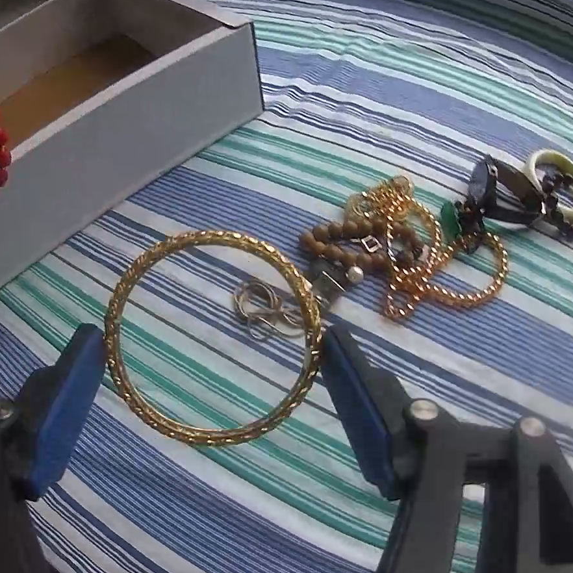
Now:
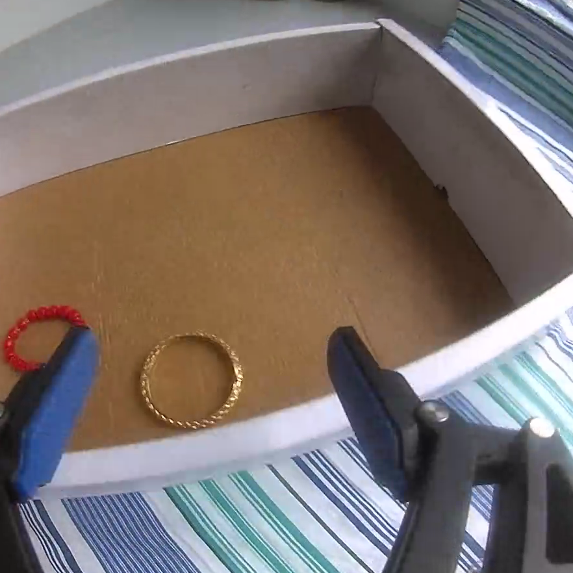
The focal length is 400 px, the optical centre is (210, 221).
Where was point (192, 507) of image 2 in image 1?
[14, 300]
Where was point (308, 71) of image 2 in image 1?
[61, 28]
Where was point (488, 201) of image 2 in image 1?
[181, 45]
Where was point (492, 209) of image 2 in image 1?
hidden
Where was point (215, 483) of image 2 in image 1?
[25, 278]
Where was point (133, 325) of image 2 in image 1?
out of view
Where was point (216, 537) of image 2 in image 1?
[30, 313]
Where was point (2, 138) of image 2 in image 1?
out of view
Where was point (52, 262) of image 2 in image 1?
out of view
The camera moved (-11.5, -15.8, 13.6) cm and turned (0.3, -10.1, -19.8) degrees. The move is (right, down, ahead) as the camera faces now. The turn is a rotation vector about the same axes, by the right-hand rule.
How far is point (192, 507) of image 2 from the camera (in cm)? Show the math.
Match in image 1: (14, 300)
Lens distortion: too large to triangulate
Depth ≈ 19.9 cm
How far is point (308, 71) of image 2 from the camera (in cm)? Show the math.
Match in image 1: (61, 28)
Lens distortion: too large to triangulate
Depth ≈ 36.7 cm
